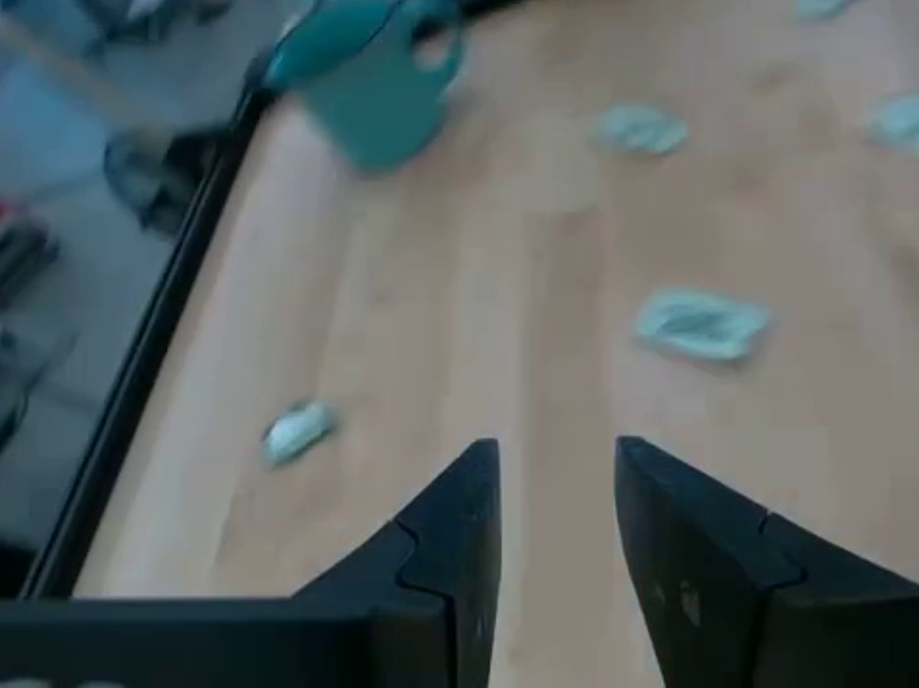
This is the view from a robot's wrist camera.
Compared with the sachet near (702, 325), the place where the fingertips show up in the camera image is lower.
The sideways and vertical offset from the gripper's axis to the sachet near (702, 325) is 9.3 cm to the right and 4.0 cm down.
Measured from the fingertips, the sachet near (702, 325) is 22.5 cm away.
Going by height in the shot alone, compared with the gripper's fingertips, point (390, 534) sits lower.
